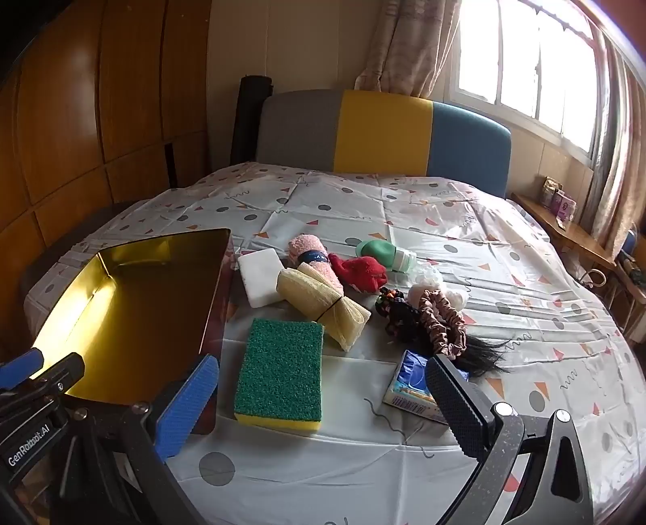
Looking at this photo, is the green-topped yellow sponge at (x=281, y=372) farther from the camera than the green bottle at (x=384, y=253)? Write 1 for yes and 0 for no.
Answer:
0
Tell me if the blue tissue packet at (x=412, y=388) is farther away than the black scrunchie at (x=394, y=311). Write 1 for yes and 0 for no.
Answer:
0
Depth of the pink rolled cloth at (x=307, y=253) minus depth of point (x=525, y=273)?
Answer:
Around -6.8 centimetres, I think.
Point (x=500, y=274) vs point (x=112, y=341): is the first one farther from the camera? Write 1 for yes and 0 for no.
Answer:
1
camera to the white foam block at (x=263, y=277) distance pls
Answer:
The white foam block at (x=263, y=277) sits about 30.7 centimetres away.
